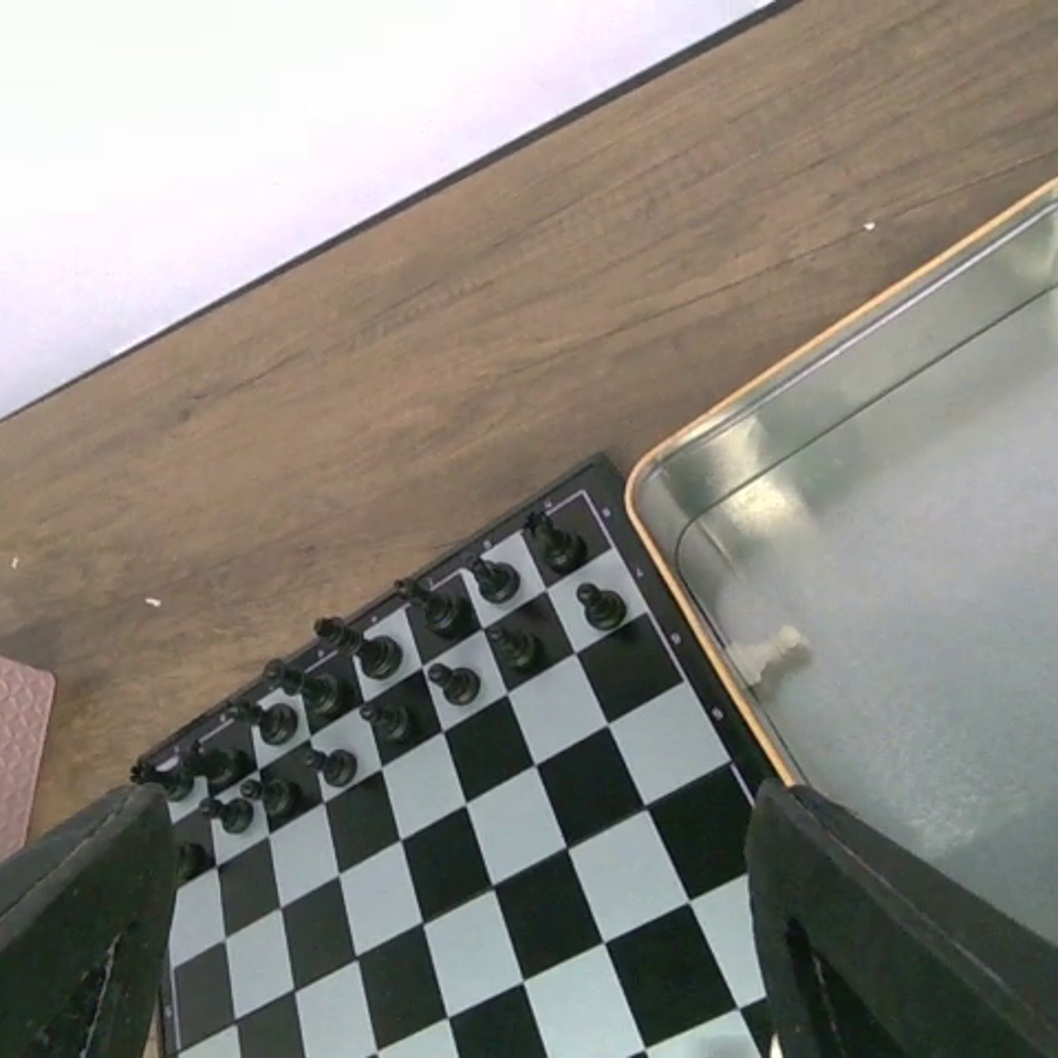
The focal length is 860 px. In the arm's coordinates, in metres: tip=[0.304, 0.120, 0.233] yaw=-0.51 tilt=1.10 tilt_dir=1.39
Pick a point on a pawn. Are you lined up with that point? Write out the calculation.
Pawn: pixel (457, 682)
Going straight down, the gripper lands at: (849, 983)
Error right in the picture ≈ -0.119 m
Error up in the picture ≈ 0.110 m
Picture right, in the arm's axes = (cos(yaw), sin(yaw)) = (cos(-0.51), sin(-0.51)) = (0.873, -0.488)
Picture up, in the arm's axes = (-sin(yaw), cos(yaw)) = (0.488, 0.873)
Move = error right · picture right + error up · picture up = -0.119 · (0.873, -0.488) + 0.110 · (0.488, 0.873) = (-0.050, 0.154) m
New position = tip + move = (0.304, 0.120) + (-0.050, 0.154) = (0.254, 0.274) m
Length of the move = √((-0.050)² + 0.154²) = 0.162 m
Lined up (within 0.02 m)? 0.162 ≥ 0.02, so no
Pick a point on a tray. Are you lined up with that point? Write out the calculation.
Tray: pixel (902, 534)
Going straight down, the gripper lands at: (849, 983)
Error right in the picture ≈ 0.049 m
Error up in the picture ≈ 0.135 m
Picture right, in the arm's axes = (cos(yaw), sin(yaw)) = (cos(-0.51), sin(-0.51)) = (0.873, -0.488)
Picture up, in the arm's axes = (-sin(yaw), cos(yaw)) = (0.488, 0.873)
Move = error right · picture right + error up · picture up = 0.049 · (0.873, -0.488) + 0.135 · (0.488, 0.873) = (0.109, 0.094) m
New position = tip + move = (0.304, 0.120) + (0.109, 0.094) = (0.413, 0.214) m
Length of the move = √(0.109² + 0.094²) = 0.144 m
Lined up (within 0.02 m)? 0.144 ≥ 0.02, so no
